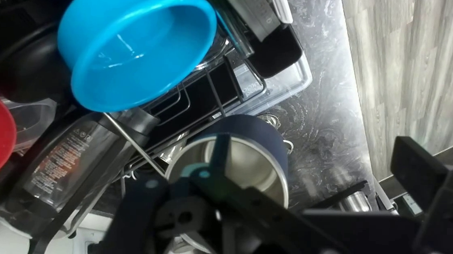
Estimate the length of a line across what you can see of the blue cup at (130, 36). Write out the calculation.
Physical size ≈ 9.9 cm
Edges: (68, 65), (208, 2)
Size in pixels = √((208 - 68)² + (65 - 2)²) = 154 px
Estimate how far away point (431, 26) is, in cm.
221.3
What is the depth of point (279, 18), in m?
0.25
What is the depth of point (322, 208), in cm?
154.6
